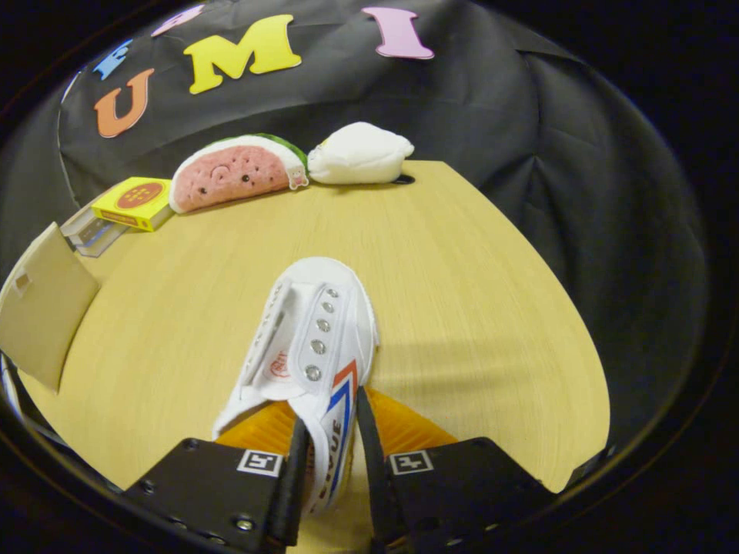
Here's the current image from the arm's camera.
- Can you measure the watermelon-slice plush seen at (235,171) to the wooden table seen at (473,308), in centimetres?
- approx 44.6 centimetres
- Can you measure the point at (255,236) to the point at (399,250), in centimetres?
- approx 20.4 centimetres
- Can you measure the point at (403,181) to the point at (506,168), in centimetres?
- approx 51.3 centimetres
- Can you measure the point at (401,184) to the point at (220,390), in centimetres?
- approx 46.9 centimetres
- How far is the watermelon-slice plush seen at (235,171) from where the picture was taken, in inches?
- Somewhere near 14.2 inches.
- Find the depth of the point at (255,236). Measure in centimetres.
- It's about 32.4 centimetres away.
